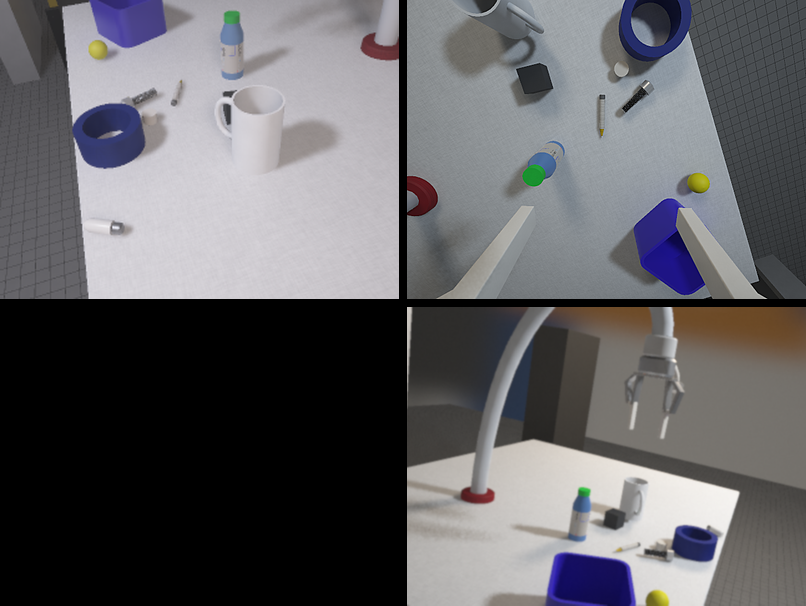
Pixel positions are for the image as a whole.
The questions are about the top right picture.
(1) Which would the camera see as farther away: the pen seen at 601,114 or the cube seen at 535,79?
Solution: The pen
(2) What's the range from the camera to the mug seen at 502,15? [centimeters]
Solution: 25 cm
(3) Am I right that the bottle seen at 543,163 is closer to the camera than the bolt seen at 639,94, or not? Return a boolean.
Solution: True
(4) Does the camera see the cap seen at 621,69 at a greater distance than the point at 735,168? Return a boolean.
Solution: False
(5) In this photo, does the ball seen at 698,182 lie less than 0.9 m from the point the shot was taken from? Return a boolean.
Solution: True
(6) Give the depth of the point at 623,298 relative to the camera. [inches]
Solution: 21 in
